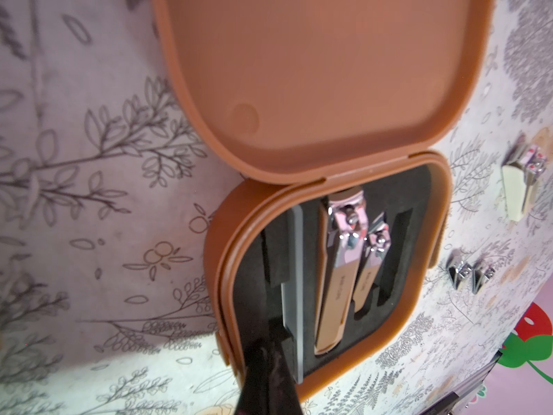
Of the grey file near 293,287 and the surface at 509,95, the more distant from the viewpoint is the surface at 509,95.
Comparing the surface at 327,130 and the surface at 503,145, the smaller distance from the camera belongs to the surface at 327,130.
The scene depth at the open brown case near 219,287 is 7 centimeters.
Of the surface at 354,51 and the surface at 332,266, the lower depth value goes to the surface at 354,51.
The distance separating the grey file near 293,287 and the open brown case near 219,287 is roughly 3 centimeters.
Relative to the camera, the surface at 92,388 sits at a depth of 8 centimeters.
The surface at 172,266 is at a depth of 7 centimeters.
